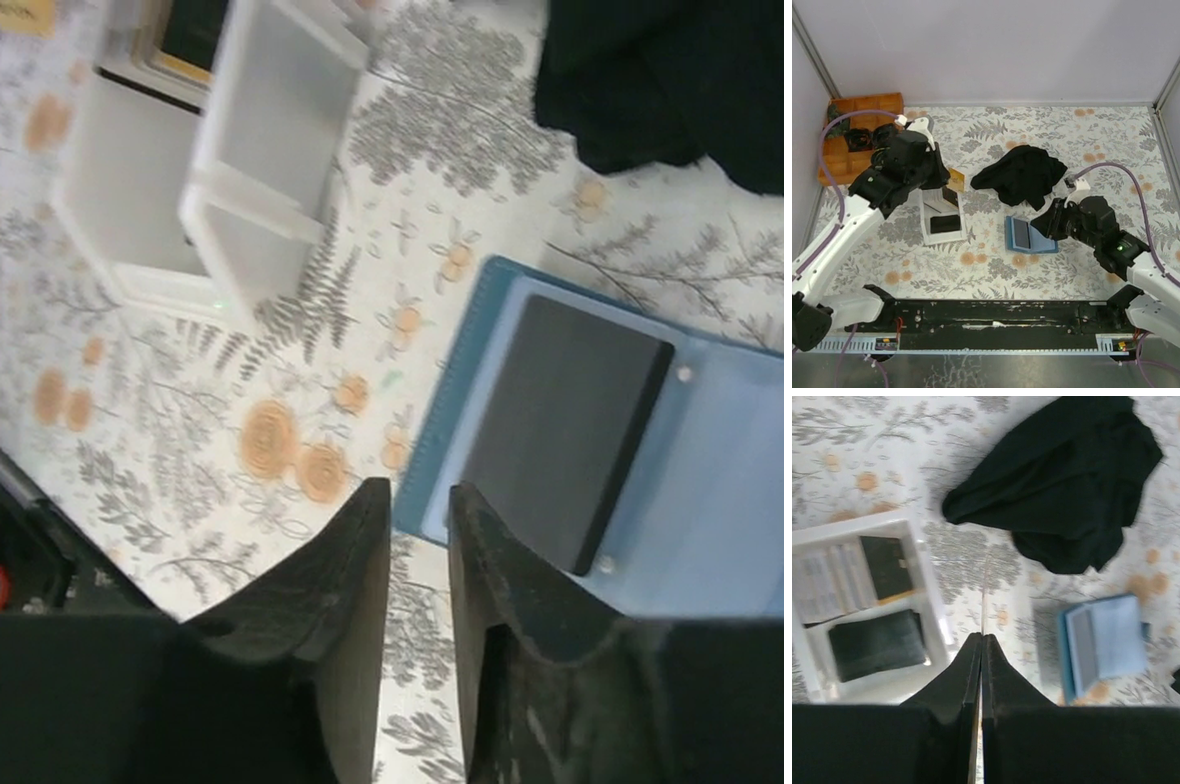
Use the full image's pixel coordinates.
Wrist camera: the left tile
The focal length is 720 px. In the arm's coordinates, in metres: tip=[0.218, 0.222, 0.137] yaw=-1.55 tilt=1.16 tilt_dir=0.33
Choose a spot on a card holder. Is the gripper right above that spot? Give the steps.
Card holder: pixel (776, 450)
Going straight down, the gripper lands at: (622, 513)
Gap right in the picture: about 0.051 m
Gap up in the picture: about 0.017 m
Picture right, in the arm's axes = (cos(yaw), sin(yaw)) = (cos(-1.55), sin(-1.55)) = (0.021, -1.000)
Picture up, in the arm's axes = (-sin(yaw), cos(yaw)) = (1.000, 0.021)
Move = gap right * picture right + gap up * picture up = 0.051 * (0.021, -1.000) + 0.017 * (1.000, 0.021) = (0.018, -0.051) m
Goal = tip + move = (0.218, 0.222) + (0.018, -0.051) = (0.236, 0.171) m
Distance to move = sqrt(0.018^2 + (-0.051)^2) = 0.054 m
Lined up (within 0.02 m)? 0.054 >= 0.02, so no
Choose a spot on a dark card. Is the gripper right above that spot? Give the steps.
Dark card: pixel (567, 426)
Going straight down, the gripper lands at: (622, 513)
Gap right in the picture: about -0.011 m
Gap up in the picture: about 0.029 m
Picture right, in the arm's axes = (cos(yaw), sin(yaw)) = (cos(-1.55), sin(-1.55)) = (0.021, -1.000)
Picture up, in the arm's axes = (-sin(yaw), cos(yaw)) = (1.000, 0.021)
Move = gap right * picture right + gap up * picture up = -0.011 * (0.021, -1.000) + 0.029 * (1.000, 0.021) = (0.029, 0.012) m
Goal = tip + move = (0.218, 0.222) + (0.029, 0.012) = (0.247, 0.234) m
Distance to move = sqrt(0.029^2 + 0.012^2) = 0.031 m
Lined up (within 0.02 m)? 0.031 >= 0.02, so no
